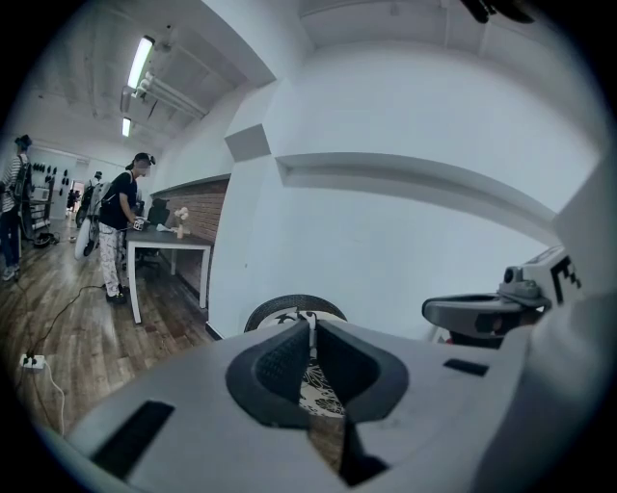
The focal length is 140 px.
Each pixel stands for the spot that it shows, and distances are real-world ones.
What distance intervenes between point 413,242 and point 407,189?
294 mm

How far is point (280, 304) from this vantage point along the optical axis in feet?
2.772

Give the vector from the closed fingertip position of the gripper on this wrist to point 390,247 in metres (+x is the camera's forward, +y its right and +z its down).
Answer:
(0.602, 0.415, -0.045)

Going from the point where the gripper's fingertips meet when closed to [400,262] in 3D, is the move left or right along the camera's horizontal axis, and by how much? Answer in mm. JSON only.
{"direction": "right", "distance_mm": 460}

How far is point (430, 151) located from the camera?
0.494m

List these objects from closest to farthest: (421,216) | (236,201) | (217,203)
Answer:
(421,216)
(236,201)
(217,203)

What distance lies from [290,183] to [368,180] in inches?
20.96

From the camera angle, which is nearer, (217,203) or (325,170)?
(325,170)

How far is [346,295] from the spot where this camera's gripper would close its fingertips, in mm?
743

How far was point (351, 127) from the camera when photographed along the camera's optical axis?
0.658m

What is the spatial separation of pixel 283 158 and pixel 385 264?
2.938 ft

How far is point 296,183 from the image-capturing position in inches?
38.13

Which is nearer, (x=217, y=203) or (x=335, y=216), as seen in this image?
(x=335, y=216)

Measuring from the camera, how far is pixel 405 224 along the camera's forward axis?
68.6 centimetres

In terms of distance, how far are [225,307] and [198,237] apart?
1.065 metres

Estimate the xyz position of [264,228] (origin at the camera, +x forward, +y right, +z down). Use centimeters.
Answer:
(94.3, -30.9, -11.9)

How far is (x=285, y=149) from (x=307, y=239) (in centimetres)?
60.1

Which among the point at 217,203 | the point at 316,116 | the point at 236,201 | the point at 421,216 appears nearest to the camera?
the point at 421,216

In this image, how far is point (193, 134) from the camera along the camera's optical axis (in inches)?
72.13

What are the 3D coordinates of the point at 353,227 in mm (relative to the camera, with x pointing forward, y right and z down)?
(799, 240, -106)

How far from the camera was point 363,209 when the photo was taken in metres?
0.778

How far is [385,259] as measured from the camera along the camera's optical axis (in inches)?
28.39

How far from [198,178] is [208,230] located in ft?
2.273

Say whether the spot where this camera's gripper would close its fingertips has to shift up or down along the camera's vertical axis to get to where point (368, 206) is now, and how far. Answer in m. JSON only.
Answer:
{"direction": "up", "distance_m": 0.277}

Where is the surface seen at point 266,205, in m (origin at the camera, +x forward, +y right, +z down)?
(0.919, -0.293, -0.271)

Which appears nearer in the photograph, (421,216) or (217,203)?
(421,216)

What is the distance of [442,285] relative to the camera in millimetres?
589
